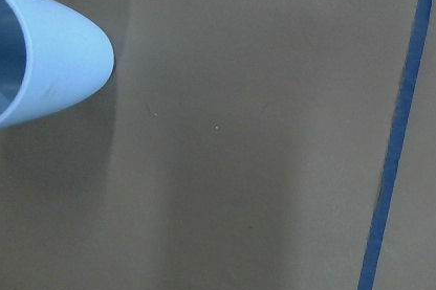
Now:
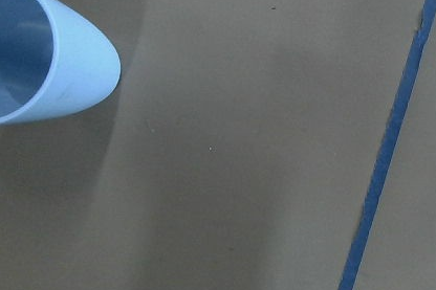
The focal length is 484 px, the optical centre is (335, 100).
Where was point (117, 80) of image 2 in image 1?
[112, 66]
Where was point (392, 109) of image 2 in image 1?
[404, 67]
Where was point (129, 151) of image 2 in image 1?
[134, 138]
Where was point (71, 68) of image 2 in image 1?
[51, 64]
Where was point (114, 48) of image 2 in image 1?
[104, 33]
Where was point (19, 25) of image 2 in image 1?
[0, 20]
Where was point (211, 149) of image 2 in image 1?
[217, 128]
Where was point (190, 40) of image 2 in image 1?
[181, 15]
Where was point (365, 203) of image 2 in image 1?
[384, 169]
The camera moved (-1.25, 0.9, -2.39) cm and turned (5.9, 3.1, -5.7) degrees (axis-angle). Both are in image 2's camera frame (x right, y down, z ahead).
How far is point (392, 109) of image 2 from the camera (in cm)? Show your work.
Same point in image 1: (404, 67)
Lens distortion: small
Without the rotation = (404, 67) rotated by (-5.9, -3.1, 5.7) degrees = (378, 123)
Shift in x = 378 - 392 = -14 px
Pixels from centre = 378 - 335 = 43 px
Depth = (focal length * move right - pixels from centre * move ahead) / shift = (484 * (-1.25) - 43 * (-2.39)) / (-14) = (-605 - (-102.77)) / (-14) = -502.23 / (-14) = 35.9 cm
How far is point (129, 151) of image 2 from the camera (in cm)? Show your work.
Same point in image 1: (134, 138)
Lens distortion: small
Without the rotation = (134, 138) rotated by (-5.9, -3.1, 5.7) degrees = (95, 168)
Shift in x = 95 - 129 = -34 px
Pixels from centre = 95 - 335 = -240 px
Depth = (focal length * move right - pixels from centre * move ahead) / shift = (484 * (-1.25) - (-240) * (-2.39)) / (-34) = (-605 - 573.6) / (-34) = -1178.6 / (-34) = 34.7 cm
